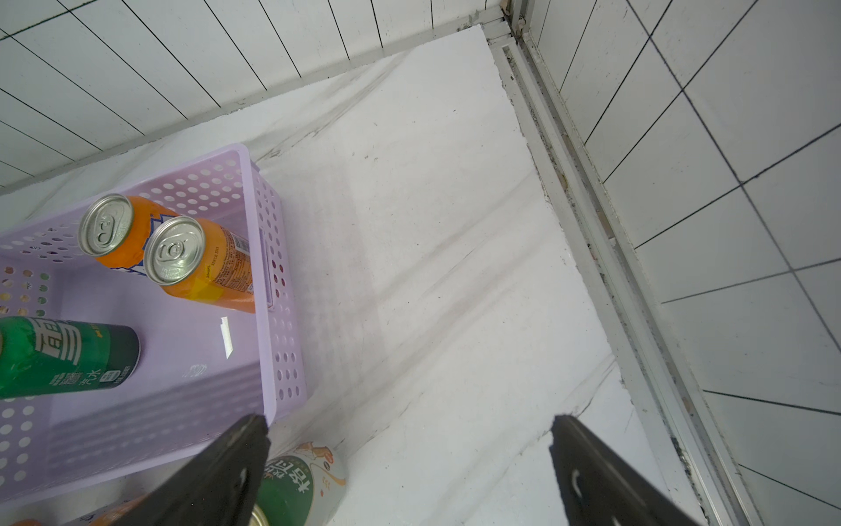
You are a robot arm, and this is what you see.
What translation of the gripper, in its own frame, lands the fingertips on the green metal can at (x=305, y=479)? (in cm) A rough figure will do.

Left 8 centimetres / down 15 centimetres / forward 7 centimetres

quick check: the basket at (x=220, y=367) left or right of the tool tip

Left

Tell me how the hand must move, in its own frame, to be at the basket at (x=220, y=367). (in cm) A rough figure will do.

Left 21 centimetres / down 15 centimetres / forward 18 centimetres

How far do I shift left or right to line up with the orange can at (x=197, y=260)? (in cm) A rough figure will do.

Left 17 centimetres

